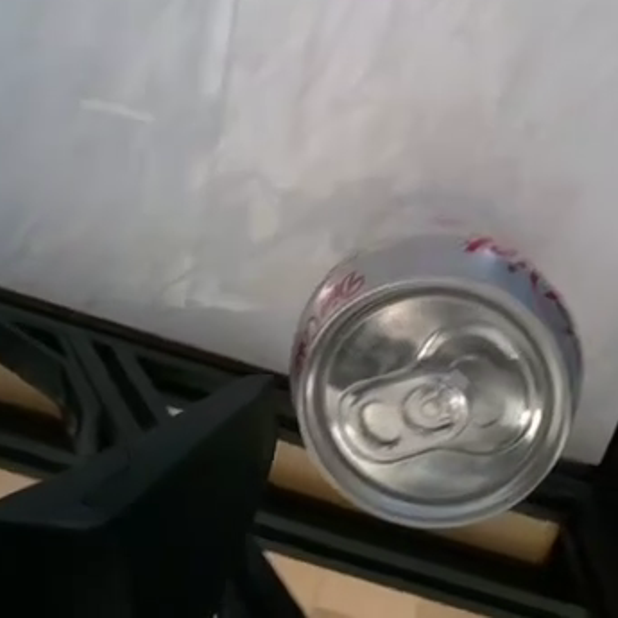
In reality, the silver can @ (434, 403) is 6.2 cm wide.
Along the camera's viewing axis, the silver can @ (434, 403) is 12.4 cm out.
